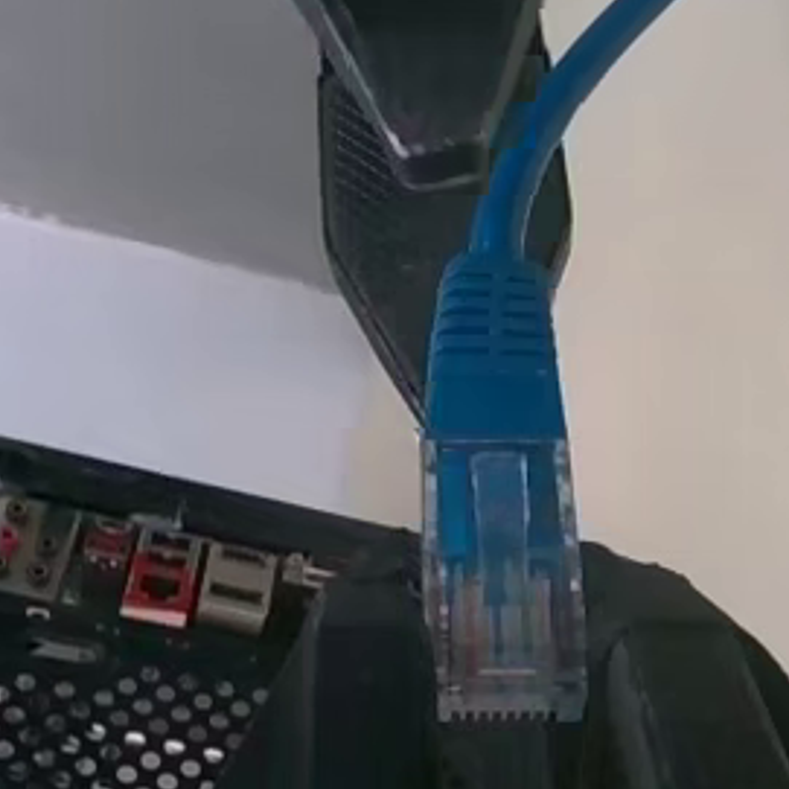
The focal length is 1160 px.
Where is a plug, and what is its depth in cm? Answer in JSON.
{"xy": [502, 575], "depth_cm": 8.1}
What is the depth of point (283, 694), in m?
0.072
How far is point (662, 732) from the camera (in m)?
0.068
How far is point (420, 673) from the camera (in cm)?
7.2
